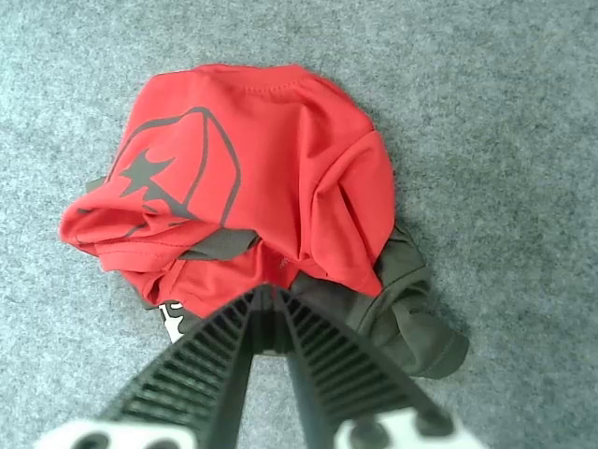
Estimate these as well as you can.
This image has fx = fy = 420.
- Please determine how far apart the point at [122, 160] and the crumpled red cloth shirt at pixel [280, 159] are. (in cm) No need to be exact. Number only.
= 9
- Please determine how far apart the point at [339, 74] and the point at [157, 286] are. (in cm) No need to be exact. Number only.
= 19
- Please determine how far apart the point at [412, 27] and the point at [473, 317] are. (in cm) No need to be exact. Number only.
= 20
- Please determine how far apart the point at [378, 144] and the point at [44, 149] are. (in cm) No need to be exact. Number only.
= 24
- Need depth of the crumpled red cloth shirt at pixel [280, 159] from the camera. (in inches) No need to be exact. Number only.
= 9
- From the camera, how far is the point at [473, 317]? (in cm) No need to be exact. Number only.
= 28
